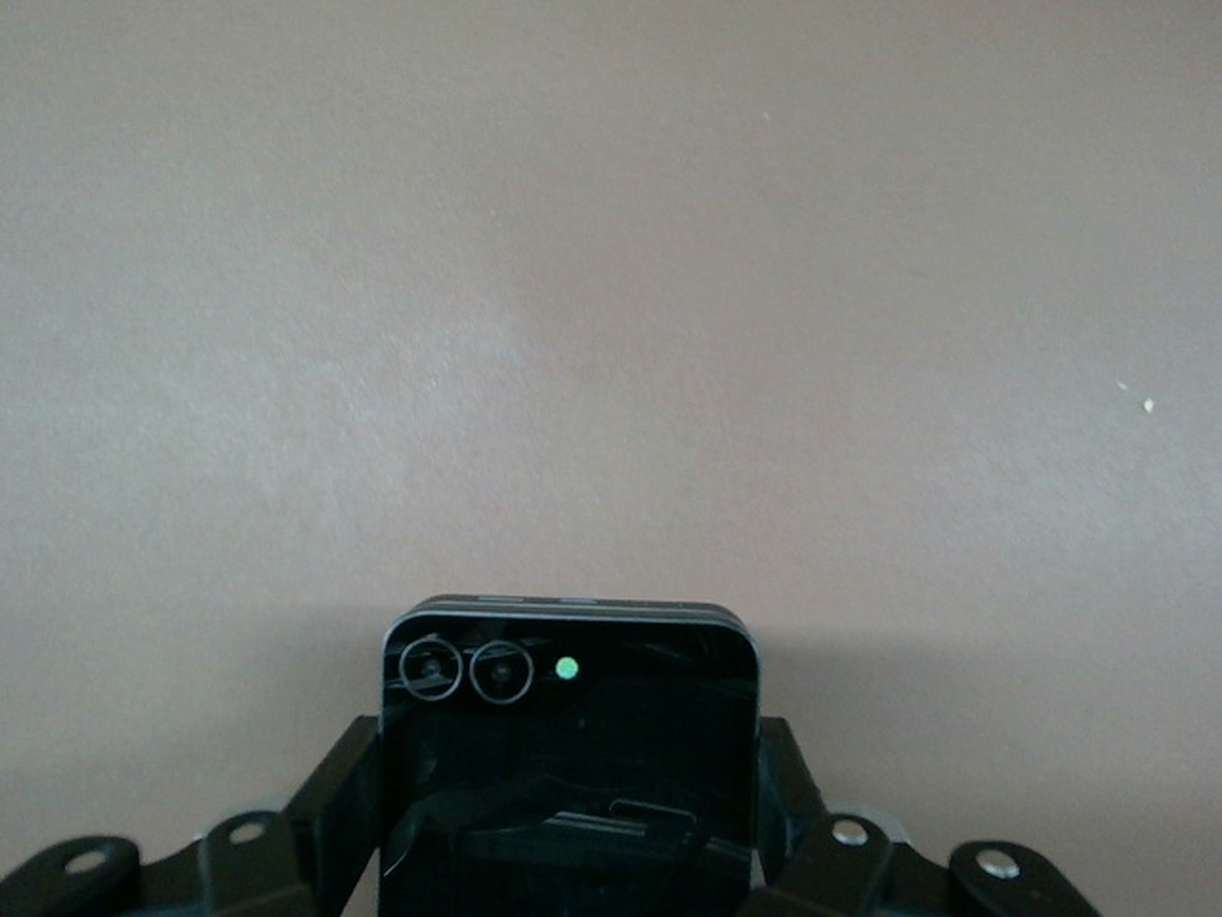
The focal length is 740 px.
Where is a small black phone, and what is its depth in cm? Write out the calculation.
Position in the image: (569, 740)
Edges: (384, 755), (754, 760)
Size in the image = √((754 − 384)² + (760 − 755)²) = 370 px
Physical size ≈ 6.8 cm
Depth = focal length × physical size / size in the image = 740 × 6.8 / 370 = 13.6 cm
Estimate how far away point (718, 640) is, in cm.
13.4
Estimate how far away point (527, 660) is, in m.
0.13
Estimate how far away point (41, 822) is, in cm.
17.3
